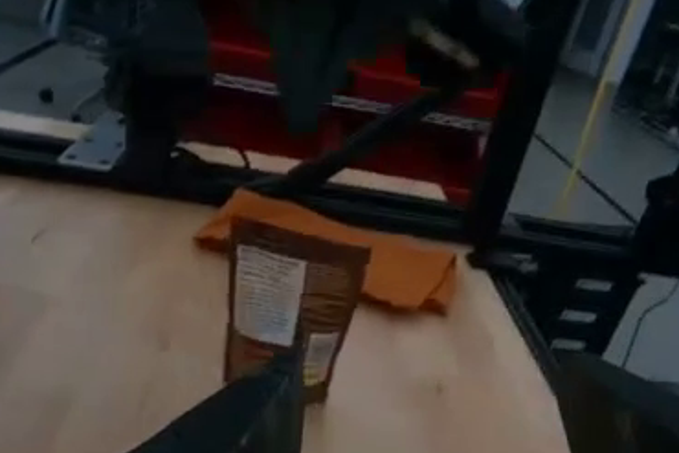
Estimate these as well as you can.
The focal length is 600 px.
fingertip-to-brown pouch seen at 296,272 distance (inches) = 9.3
